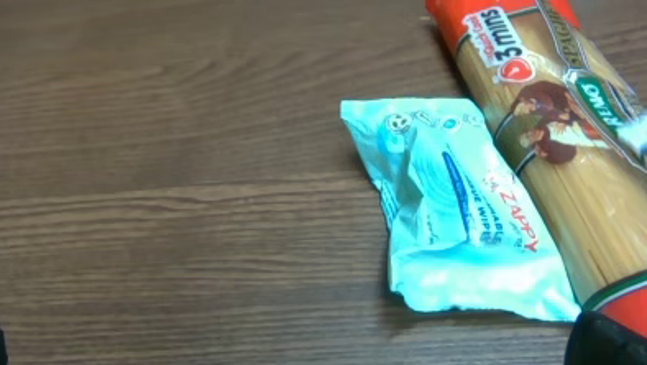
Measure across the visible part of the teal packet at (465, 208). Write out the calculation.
Real span ≈ 6.5 cm
Opposite edges: (389, 230), (525, 192)
Span in the image = √((525 − 389)² + (230 − 192)²) = 141 px
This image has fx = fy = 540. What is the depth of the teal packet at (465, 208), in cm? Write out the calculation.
Depth = focal length × real span ÷ span in the image = 540 × 6.5 ÷ 141 = 24.9 cm
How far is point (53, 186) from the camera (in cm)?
32.3
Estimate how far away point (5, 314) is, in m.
0.263
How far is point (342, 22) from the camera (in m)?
0.418
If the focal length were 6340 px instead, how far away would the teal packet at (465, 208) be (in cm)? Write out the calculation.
Depth = focal length × real span ÷ span in the image = 6340 × 6.5 ÷ 141 = 292.3 cm
